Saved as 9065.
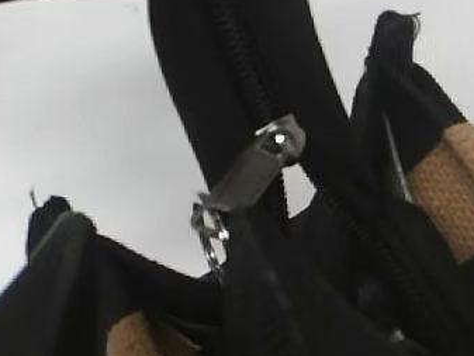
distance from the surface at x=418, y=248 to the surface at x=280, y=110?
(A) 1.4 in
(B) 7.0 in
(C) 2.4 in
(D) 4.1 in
C
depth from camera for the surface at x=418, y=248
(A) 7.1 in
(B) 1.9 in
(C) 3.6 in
A
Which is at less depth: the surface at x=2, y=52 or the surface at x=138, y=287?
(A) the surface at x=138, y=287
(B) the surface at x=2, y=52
A
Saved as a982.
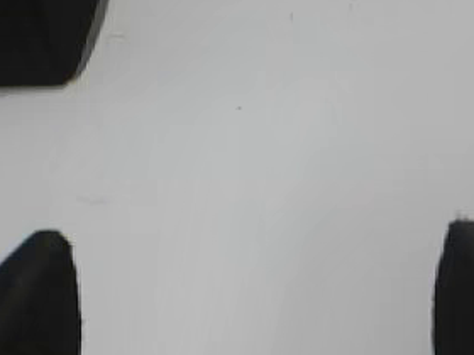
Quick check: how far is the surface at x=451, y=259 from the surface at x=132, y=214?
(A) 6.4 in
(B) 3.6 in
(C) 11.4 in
C
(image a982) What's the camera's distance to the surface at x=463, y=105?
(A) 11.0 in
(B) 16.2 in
B
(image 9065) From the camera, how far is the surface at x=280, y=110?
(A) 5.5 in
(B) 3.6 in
A
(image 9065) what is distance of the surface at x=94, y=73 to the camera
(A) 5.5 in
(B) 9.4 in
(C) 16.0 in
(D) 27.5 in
C
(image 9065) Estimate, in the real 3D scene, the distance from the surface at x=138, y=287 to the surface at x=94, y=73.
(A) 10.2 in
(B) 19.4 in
A
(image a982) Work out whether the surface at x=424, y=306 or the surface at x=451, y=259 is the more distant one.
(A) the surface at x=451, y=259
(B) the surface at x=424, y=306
B
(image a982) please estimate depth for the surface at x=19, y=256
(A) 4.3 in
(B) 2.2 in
A
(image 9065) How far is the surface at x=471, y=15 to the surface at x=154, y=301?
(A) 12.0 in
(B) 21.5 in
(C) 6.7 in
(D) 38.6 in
A
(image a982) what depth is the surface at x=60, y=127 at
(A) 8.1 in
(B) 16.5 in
B
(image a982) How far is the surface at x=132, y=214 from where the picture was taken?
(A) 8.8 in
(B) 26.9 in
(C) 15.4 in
C
